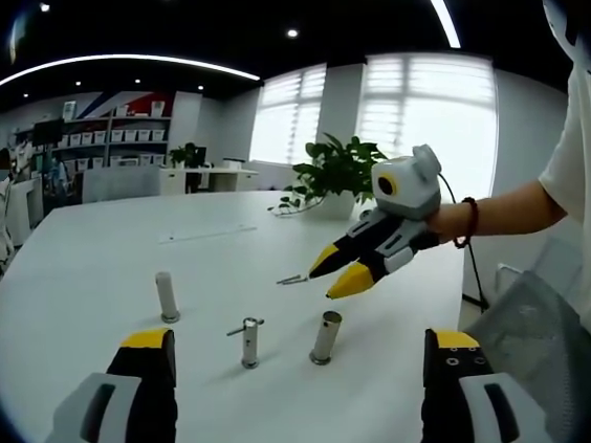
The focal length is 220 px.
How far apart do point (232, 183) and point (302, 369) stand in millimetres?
3446

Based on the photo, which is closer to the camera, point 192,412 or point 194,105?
point 192,412

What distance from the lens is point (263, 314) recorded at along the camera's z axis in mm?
283

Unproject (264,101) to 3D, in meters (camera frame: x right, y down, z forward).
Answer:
(-0.619, -2.450, 3.999)

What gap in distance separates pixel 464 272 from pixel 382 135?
1.80m

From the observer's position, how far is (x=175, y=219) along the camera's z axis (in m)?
0.63

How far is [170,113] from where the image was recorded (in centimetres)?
423.6

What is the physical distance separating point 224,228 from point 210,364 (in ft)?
1.50

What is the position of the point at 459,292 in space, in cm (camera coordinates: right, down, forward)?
(38.7, 16.1, 39.8)

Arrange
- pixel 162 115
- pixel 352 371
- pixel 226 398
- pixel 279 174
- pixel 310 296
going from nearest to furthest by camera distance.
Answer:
pixel 226 398 → pixel 352 371 → pixel 310 296 → pixel 279 174 → pixel 162 115

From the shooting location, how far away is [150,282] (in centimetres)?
29.7

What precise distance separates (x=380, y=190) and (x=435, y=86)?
2628mm

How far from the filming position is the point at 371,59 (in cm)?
229.6

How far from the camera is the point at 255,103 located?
416.2cm

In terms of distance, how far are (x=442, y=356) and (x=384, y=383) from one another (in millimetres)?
169

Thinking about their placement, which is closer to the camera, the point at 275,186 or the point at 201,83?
the point at 275,186

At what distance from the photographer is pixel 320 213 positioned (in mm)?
975

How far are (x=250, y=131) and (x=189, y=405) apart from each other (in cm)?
471.2

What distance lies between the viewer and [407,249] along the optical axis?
8.13 inches

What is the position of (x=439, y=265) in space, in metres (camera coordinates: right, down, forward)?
(0.434, 0.126, 0.557)

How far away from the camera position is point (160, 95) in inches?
155.42

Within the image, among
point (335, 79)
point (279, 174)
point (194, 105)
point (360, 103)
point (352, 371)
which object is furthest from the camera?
point (194, 105)
